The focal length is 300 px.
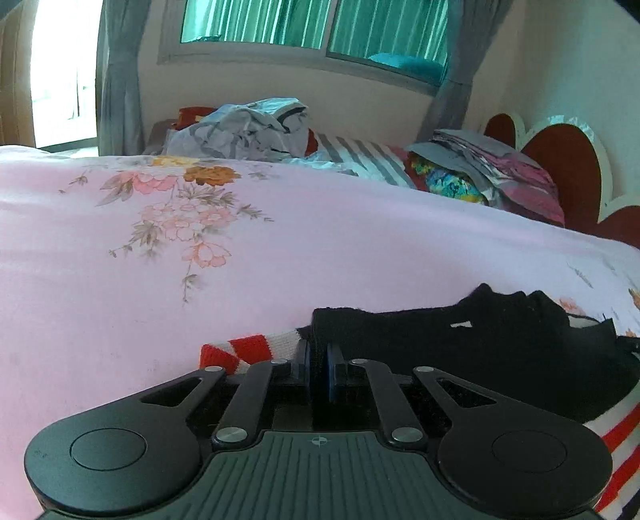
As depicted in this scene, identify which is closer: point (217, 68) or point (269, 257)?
point (269, 257)

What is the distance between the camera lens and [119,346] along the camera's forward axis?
0.420ft

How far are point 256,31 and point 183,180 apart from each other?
156.9 centimetres

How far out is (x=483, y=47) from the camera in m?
1.205

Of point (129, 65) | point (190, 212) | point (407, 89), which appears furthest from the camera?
point (407, 89)

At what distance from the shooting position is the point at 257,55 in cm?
120.0

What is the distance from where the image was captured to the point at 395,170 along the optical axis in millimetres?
1309

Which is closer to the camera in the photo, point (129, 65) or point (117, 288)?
point (117, 288)

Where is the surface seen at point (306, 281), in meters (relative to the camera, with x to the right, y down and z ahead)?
(-0.007, 0.003, 0.199)

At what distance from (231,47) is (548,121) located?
173.2cm

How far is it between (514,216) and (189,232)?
47.9 cm

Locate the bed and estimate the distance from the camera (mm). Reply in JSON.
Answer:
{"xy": [279, 248], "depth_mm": 218}

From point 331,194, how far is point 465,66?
1.777 m

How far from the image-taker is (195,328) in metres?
0.152

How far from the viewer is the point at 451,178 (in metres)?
1.074

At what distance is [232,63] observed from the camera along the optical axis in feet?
3.900

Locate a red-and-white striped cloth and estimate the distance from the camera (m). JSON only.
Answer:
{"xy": [240, 349], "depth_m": 0.139}

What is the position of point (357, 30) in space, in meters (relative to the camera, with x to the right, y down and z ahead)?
(0.248, -1.490, 1.329)

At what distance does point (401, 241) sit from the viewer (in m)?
0.264
